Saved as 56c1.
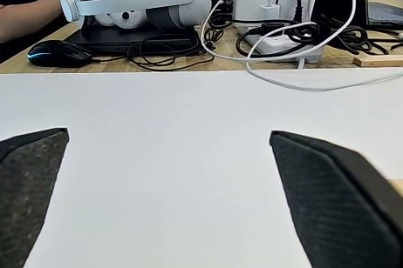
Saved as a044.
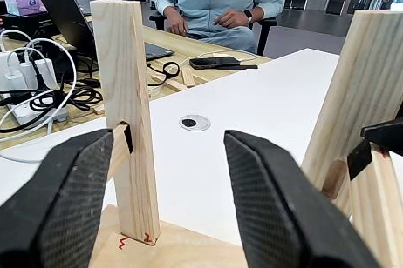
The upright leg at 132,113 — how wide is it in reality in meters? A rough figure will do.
0.03 m

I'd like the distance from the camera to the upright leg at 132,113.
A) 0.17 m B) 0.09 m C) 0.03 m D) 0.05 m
A) 0.17 m

